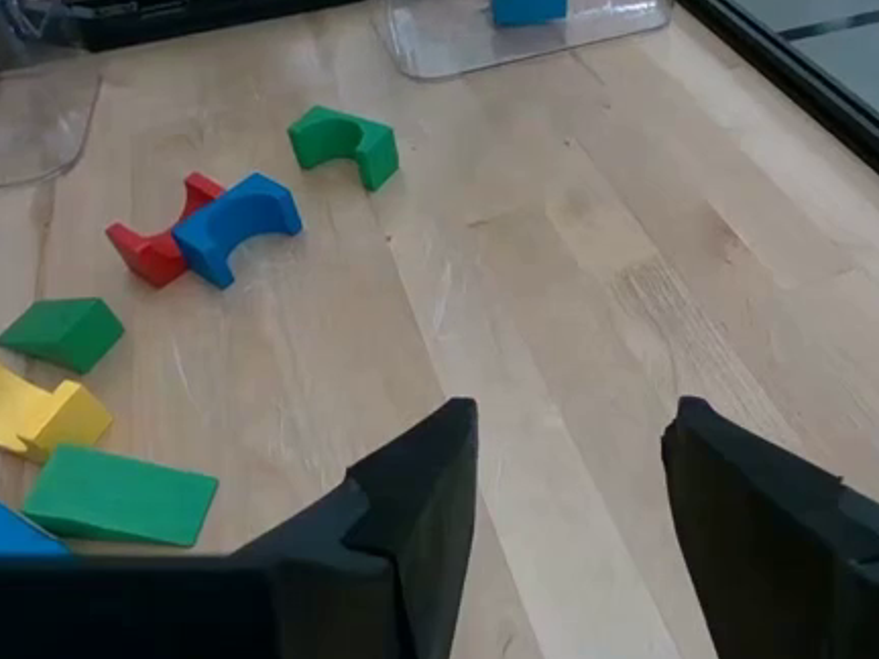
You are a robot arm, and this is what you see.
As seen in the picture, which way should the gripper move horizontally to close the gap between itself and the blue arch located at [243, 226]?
left
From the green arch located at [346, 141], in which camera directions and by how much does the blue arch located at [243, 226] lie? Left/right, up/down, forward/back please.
left 1.8 in, then down 2.3 in, then back 1.8 in
